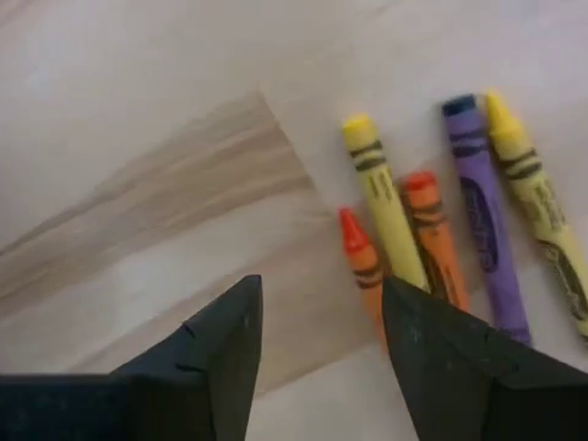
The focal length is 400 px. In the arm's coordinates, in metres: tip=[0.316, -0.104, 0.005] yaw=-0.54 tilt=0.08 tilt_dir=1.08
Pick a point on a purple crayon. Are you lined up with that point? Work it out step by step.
Purple crayon: at (464, 121)
Spot straight below the gripper: (321, 276)
Offset right in the image ≈ 0.036 m
Offset up in the image ≈ 0.046 m
Image right, in the arm's axes = (cos(yaw), sin(yaw)) = (cos(-0.54), sin(-0.54)) = (0.858, -0.514)
Image up, in the arm's axes = (-sin(yaw), cos(yaw)) = (0.514, 0.858)
Move = offset right × image right + offset up × image up = 0.036 × (0.858, -0.514) + 0.046 × (0.514, 0.858) = (0.055, 0.021) m
Target = tip + move = (0.316, -0.104) + (0.055, 0.021) = (0.371, -0.083) m
Length of the move = √(0.055² + 0.021²) = 0.059 m
Lined up (within 0.02 m)? 0.059 ≥ 0.02, so no
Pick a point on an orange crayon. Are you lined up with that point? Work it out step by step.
Orange crayon: at (429, 219)
Spot straight below the gripper: (321, 276)
Offset right in the image ≈ 0.030 m
Offset up in the image ≈ 0.019 m
Image right, in the arm's axes = (cos(yaw), sin(yaw)) = (cos(-0.54), sin(-0.54)) = (0.858, -0.514)
Image up, in the arm's axes = (-sin(yaw), cos(yaw)) = (0.514, 0.858)
Move = offset right × image right + offset up × image up = 0.030 × (0.858, -0.514) + 0.019 × (0.514, 0.858) = (0.036, 0.001) m
Target = tip + move = (0.316, -0.104) + (0.036, 0.001) = (0.352, -0.103) m
Length of the move = √(0.036² + 0.001²) = 0.036 m
Lined up (within 0.02 m)? 0.036 ≥ 0.02, so no
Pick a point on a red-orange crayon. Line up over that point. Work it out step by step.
Red-orange crayon: at (366, 267)
Spot straight below the gripper: (321, 276)
Offset right in the image ≈ 0.014 m
Offset up in the image ≈ 0.005 m
Image right, in the arm's axes = (cos(yaw), sin(yaw)) = (cos(-0.54), sin(-0.54)) = (0.858, -0.514)
Image up, in the arm's axes = (-sin(yaw), cos(yaw)) = (0.514, 0.858)
Move = offset right × image right + offset up × image up = 0.014 × (0.858, -0.514) + 0.005 × (0.514, 0.858) = (0.015, -0.003) m
Target = tip + move = (0.316, -0.104) + (0.015, -0.003) = (0.331, -0.107) m
Length of the move = √(0.015² + (-0.003)²) = 0.015 m
Lined up already (within 0.02 m)? 0.015 < 0.02, so yes
